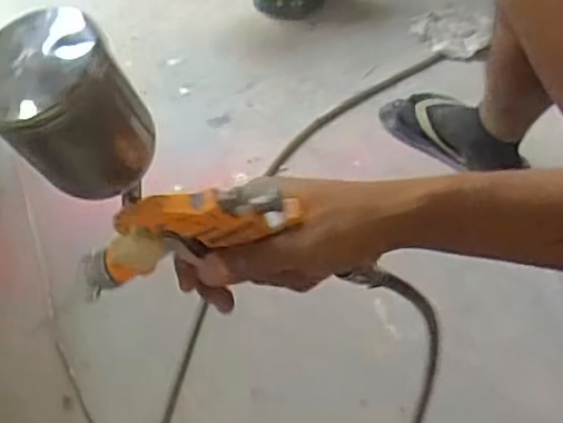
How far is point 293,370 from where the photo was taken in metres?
0.857

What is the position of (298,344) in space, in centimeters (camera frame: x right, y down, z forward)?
(2.0, 16.7, 87.6)

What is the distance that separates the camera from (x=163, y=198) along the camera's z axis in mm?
376

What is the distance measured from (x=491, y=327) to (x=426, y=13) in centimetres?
75.9

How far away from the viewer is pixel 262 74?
49.48 inches

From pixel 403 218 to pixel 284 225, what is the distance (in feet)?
0.262

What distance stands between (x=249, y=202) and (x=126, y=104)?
0.095m

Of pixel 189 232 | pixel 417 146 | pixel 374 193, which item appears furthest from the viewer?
pixel 417 146

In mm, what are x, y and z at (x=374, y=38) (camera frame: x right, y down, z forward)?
(188, -352, 1368)

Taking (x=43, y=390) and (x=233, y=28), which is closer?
(x=43, y=390)

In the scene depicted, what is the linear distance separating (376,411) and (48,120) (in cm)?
61.3

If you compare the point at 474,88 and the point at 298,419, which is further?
the point at 474,88

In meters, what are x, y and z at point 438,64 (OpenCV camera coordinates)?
(0.298, -0.282, 1.300)

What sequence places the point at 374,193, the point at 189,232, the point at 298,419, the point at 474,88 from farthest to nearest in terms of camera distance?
the point at 474,88 > the point at 298,419 > the point at 374,193 > the point at 189,232

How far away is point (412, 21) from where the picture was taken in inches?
55.16

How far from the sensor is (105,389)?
876 mm

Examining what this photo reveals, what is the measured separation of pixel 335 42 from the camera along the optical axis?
1.344 metres

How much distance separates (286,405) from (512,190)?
1.560 feet

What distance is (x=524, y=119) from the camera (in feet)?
2.989

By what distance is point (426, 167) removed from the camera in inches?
43.52

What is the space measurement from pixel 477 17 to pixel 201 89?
23.15 inches

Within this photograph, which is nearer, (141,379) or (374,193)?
(374,193)

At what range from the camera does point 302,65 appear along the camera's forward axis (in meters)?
1.289
